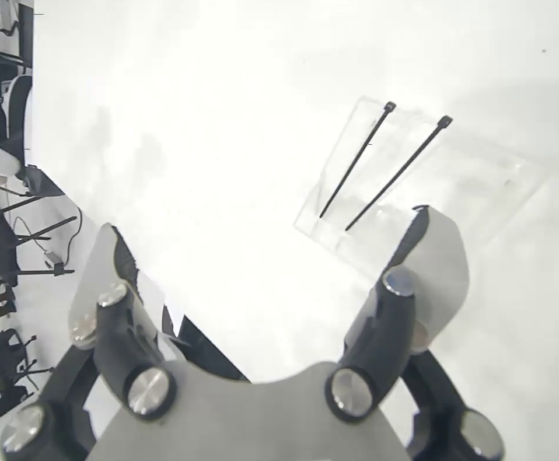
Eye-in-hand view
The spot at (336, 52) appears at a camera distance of 188 mm.
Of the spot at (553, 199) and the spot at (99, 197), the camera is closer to the spot at (553, 199).
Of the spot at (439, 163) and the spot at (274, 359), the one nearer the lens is the spot at (439, 163).
